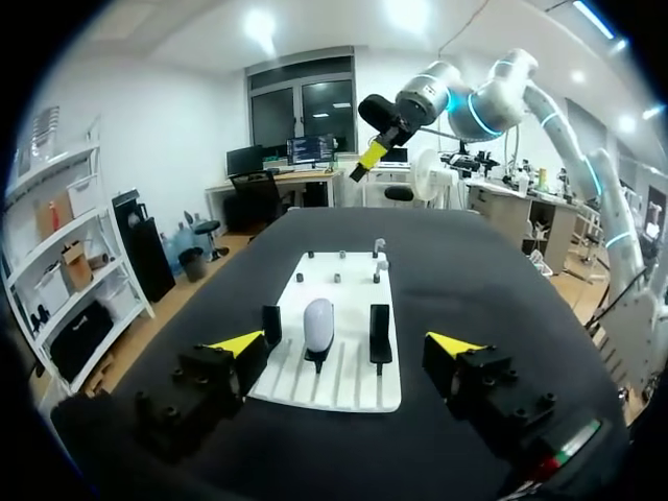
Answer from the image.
* **nearer the camera, pixel (x=214, y=102) or pixel (x=461, y=110):** Pixel (x=461, y=110).
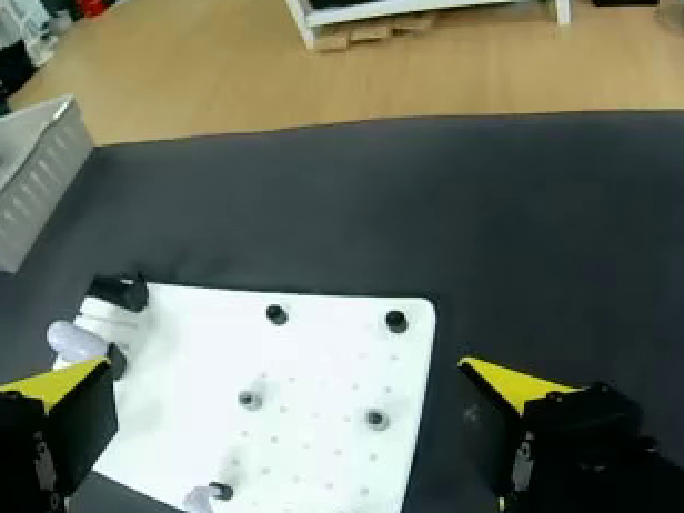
* **nearer the camera, pixel (x=123, y=85) or pixel (x=305, y=398):** Pixel (x=305, y=398).
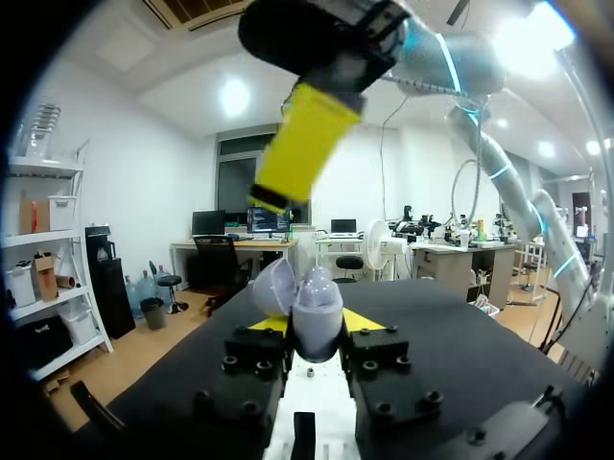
* **nearer the camera, pixel (x=351, y=196) or pixel (x=333, y=245):** Pixel (x=333, y=245).
